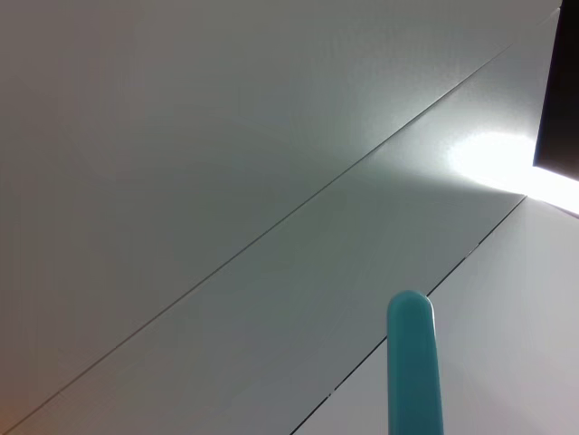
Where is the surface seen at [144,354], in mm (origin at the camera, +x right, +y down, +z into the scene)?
(-142, 138, 565)

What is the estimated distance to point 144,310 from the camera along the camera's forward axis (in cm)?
54.0

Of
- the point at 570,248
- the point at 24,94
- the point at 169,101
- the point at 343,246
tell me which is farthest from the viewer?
the point at 570,248

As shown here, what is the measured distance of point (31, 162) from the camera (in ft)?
1.318

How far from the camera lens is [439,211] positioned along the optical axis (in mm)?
915

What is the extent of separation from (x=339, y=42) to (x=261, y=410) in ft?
1.642

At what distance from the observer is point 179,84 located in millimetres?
460

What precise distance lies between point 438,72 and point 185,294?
1.433 feet

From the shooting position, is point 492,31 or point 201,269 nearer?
point 201,269

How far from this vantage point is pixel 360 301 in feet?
2.792

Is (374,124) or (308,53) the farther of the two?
(374,124)

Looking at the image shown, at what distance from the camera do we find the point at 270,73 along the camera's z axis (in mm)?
524

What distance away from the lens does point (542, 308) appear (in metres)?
0.981

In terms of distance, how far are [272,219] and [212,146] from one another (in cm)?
13.8

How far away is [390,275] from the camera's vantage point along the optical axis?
88.6 cm

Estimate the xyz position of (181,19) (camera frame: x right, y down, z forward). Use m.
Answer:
(-0.080, -0.157, 0.437)

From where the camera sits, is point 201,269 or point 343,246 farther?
point 343,246

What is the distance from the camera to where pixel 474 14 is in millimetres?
726

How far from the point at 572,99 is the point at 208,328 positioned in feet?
7.930

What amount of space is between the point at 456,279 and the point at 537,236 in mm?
197

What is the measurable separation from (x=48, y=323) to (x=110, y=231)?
0.302ft

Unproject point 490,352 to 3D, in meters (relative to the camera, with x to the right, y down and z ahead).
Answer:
(0.348, 0.223, 0.934)

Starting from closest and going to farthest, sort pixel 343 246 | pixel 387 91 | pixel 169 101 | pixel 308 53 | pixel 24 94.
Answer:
pixel 24 94 < pixel 169 101 < pixel 308 53 < pixel 387 91 < pixel 343 246
